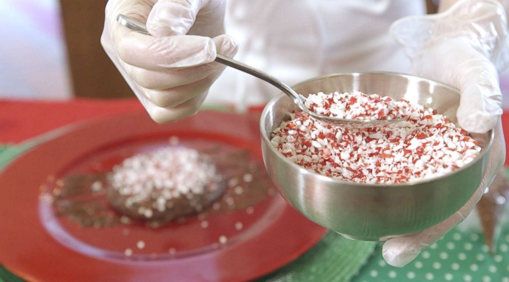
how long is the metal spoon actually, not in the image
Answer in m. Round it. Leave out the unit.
0.19
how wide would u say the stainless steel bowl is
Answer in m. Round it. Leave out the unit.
0.12
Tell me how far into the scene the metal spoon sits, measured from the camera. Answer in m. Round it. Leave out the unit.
0.47
